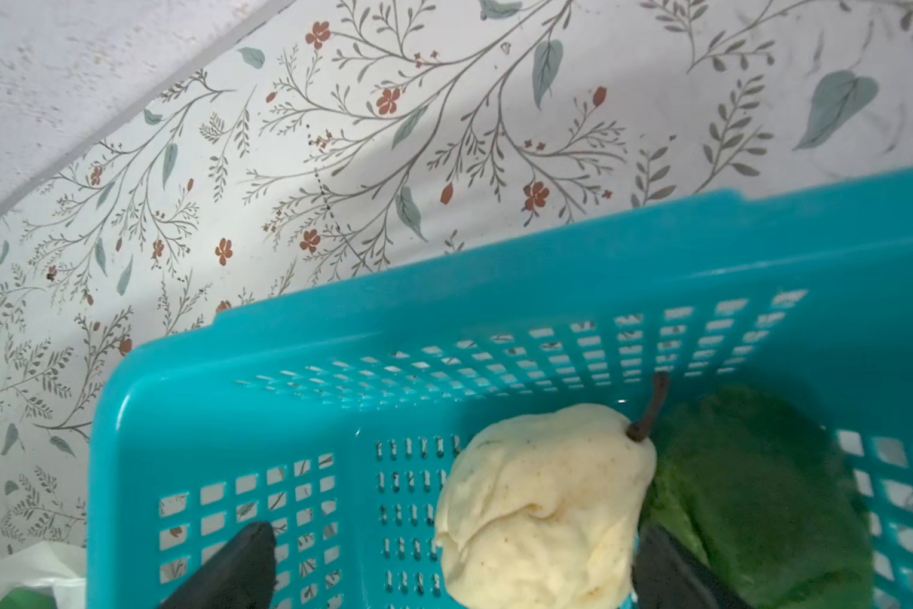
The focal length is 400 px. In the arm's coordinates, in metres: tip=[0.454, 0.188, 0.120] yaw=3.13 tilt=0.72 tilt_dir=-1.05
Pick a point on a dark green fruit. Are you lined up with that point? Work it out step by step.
Dark green fruit: pixel (757, 509)
Going straight down, the gripper lands at: (496, 506)
Error right in the image ≈ 0.070 m
Error up in the image ≈ 0.005 m
Image right, in the arm's axes = (cos(yaw), sin(yaw)) = (cos(3.13), sin(3.13)) = (-1.000, 0.012)
Image up, in the arm's axes = (-sin(yaw), cos(yaw)) = (-0.012, -1.000)
Move = error right × image right + error up × image up = 0.070 × (-1.000, 0.012) + 0.005 × (-0.012, -1.000) = (-0.070, -0.004) m
New position = tip + move = (0.454, 0.188) + (-0.070, -0.004) = (0.384, 0.184) m
Distance to move = √((-0.070)² + (-0.004)²) = 0.070 m
Lined up (within 0.02 m)? 0.070 ≥ 0.02, so no
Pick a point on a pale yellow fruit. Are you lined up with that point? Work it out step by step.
Pale yellow fruit: pixel (545, 515)
Going straight down, the gripper lands at: (496, 506)
Error right in the image ≈ 0.016 m
Error up in the image ≈ 0.000 m
Image right, in the arm's axes = (cos(yaw), sin(yaw)) = (cos(3.13), sin(3.13)) = (-1.000, 0.012)
Image up, in the arm's axes = (-sin(yaw), cos(yaw)) = (-0.012, -1.000)
Move = error right × image right + error up × image up = 0.016 × (-1.000, 0.012) + 0.000 × (-0.012, -1.000) = (-0.016, 0.000) m
New position = tip + move = (0.454, 0.188) + (-0.016, 0.000) = (0.438, 0.188) m
Distance to move = √((-0.016)² + 0.000²) = 0.016 m
Lined up (within 0.02 m)? 0.016 < 0.02, so yes
